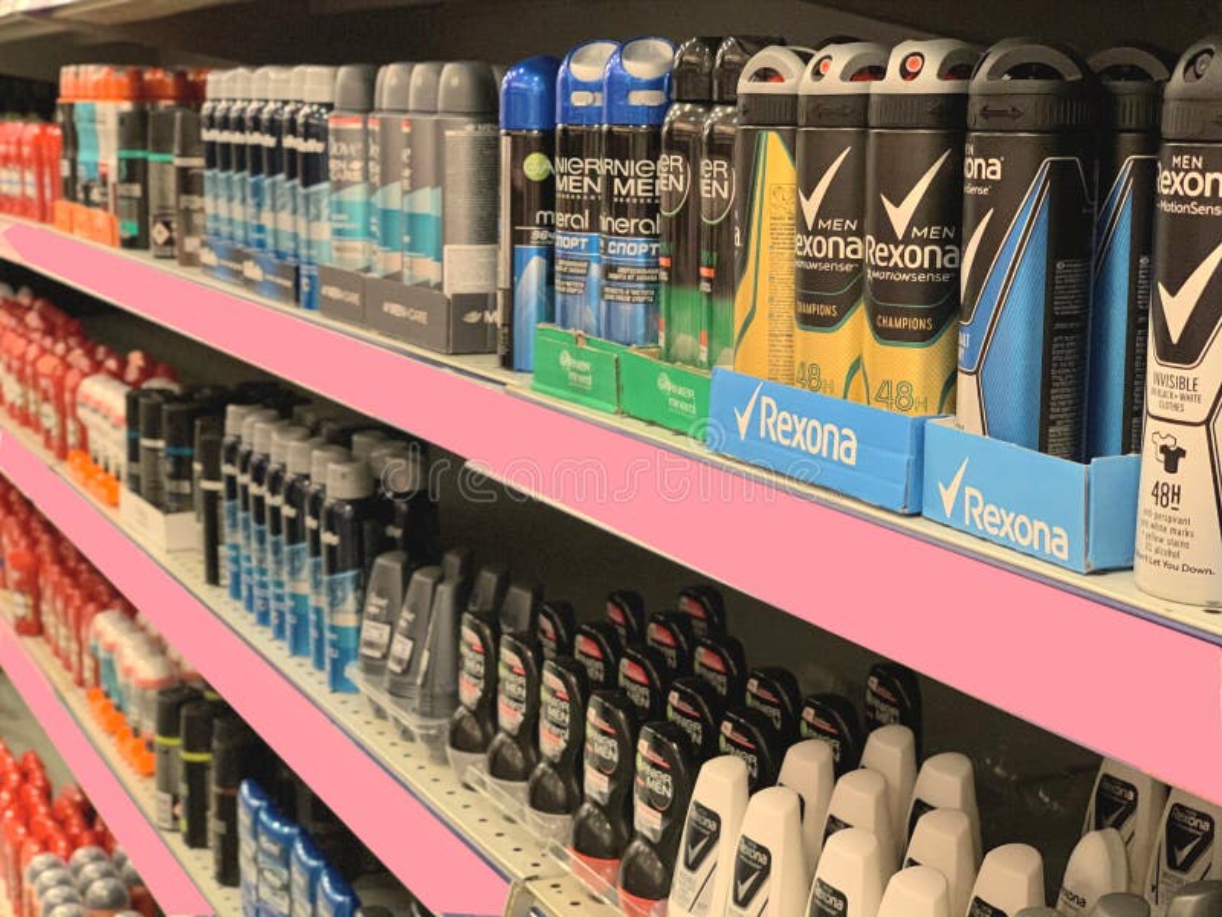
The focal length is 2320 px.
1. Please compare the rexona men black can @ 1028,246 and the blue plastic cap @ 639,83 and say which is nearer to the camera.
rexona men black can
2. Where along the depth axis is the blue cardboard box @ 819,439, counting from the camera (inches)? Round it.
38
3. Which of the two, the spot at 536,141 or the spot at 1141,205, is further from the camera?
spot at 536,141
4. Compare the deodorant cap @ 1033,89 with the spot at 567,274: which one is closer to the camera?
deodorant cap @ 1033,89
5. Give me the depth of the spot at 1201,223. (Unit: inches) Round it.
31
